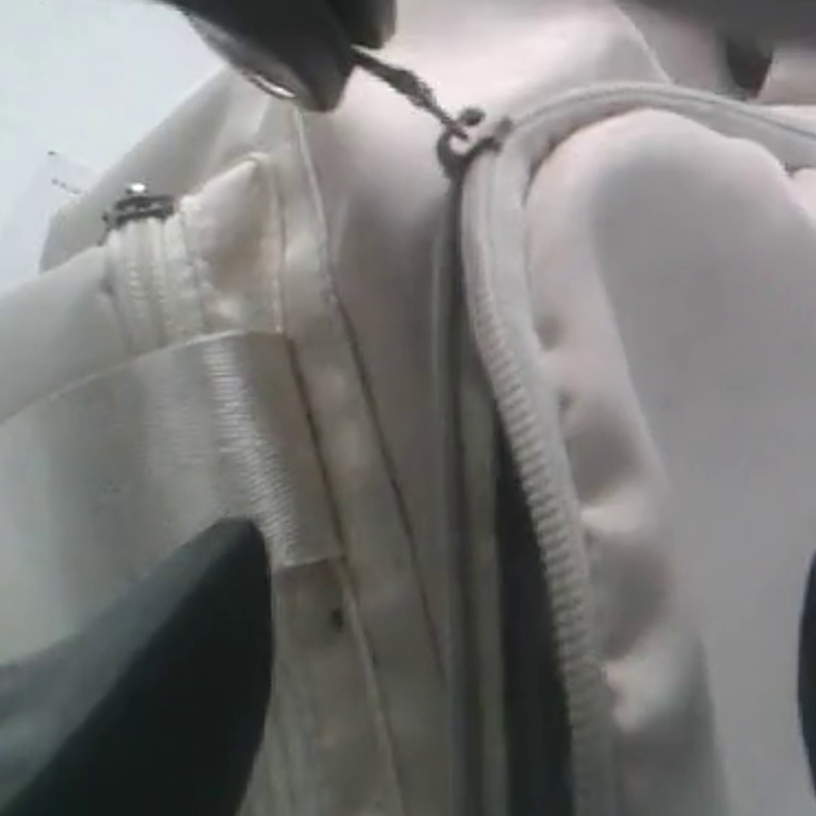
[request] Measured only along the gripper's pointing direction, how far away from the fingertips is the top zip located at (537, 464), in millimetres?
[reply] 17 millimetres
